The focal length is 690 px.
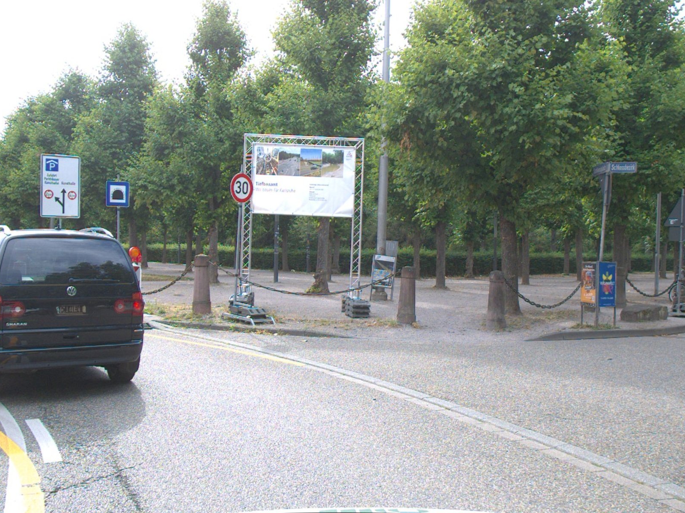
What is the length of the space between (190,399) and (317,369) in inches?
89.5

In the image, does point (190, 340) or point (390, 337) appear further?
point (390, 337)

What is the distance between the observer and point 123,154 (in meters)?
30.8

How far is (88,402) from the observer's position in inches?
279

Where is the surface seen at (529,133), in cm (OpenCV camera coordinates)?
(372, -235, 1379)

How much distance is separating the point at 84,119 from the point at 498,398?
29032 mm

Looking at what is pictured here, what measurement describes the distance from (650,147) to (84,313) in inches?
736

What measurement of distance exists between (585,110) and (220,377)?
33.1 feet

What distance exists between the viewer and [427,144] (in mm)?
16216

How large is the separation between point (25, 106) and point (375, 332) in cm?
3517

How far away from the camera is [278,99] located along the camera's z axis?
63.4ft

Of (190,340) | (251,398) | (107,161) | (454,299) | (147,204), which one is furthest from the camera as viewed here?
(107,161)

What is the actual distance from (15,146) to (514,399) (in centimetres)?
4009

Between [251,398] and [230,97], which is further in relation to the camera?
[230,97]

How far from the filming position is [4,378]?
658 cm

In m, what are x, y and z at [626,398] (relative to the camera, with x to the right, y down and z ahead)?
(3.03, 1.45, 7.41)

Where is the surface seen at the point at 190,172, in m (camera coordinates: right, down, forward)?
(-5.63, -2.97, 25.59)

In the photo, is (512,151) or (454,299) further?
(454,299)

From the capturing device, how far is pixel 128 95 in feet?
104

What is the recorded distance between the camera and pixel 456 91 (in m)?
14.1

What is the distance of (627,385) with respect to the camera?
8166 millimetres

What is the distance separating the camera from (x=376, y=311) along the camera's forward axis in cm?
1669

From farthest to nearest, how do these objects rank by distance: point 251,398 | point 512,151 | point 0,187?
point 0,187 > point 512,151 > point 251,398
